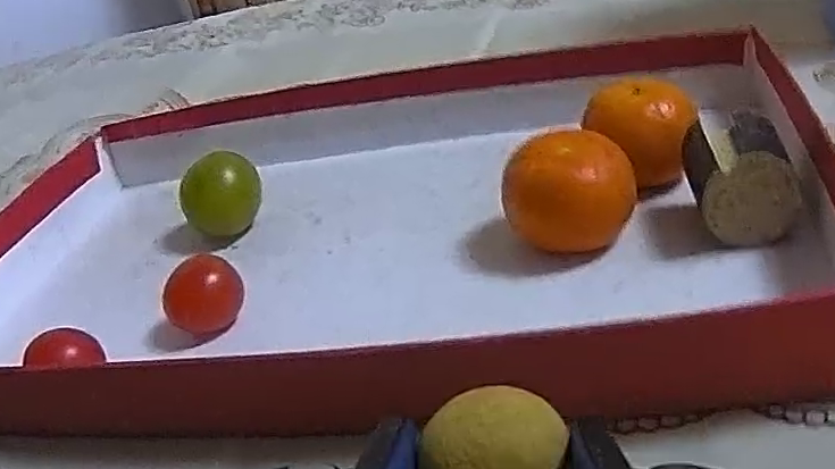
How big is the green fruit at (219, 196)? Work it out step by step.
True size ≈ 3.5 cm
Edge pixels: (219, 150), (219, 239)
Apparent size = 239 - 150 = 89 px
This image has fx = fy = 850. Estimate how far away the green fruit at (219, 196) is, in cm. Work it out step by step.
Depth = focal length × true size / apparent size = 850 × 3.5 / 89 = 33.4 cm
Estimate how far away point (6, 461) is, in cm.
22.8
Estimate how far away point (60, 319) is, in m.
0.301
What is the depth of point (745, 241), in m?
0.257
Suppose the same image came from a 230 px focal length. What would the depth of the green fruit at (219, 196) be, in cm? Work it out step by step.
Depth = focal length × true size / apparent size = 230 × 3.5 / 89 = 9.0 cm
